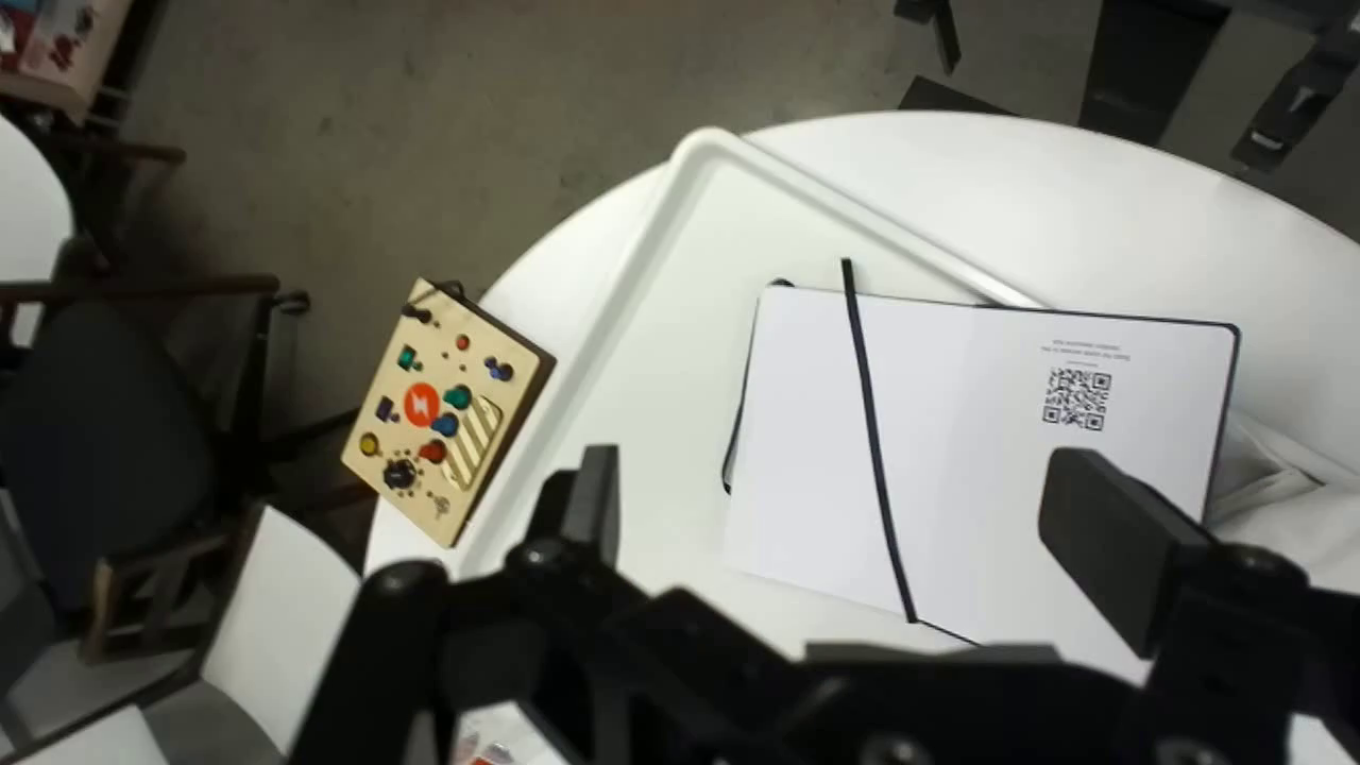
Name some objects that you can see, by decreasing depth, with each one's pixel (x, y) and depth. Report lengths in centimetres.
black office chair: [122, 487], 135.7 cm
white chair: [243, 697], 113.7 cm
wooden control box: [453, 387], 69.0 cm
white tray: [656, 374], 63.7 cm
open white notebook: [973, 403], 51.2 cm
white cloth: [1279, 497], 43.8 cm

